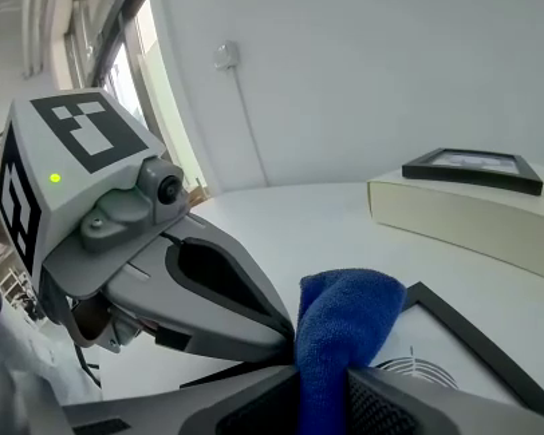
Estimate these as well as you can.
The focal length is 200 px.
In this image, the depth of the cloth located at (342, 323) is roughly nine centimetres.
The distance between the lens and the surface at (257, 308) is twelve centimetres.
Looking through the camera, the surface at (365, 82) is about forty-four centimetres away.
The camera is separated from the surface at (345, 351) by eight centimetres.
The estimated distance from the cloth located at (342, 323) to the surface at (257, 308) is five centimetres.
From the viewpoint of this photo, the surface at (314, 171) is sixty-four centimetres away.
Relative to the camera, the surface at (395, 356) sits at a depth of nine centimetres.
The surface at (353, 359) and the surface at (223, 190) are ninety-eight centimetres apart.
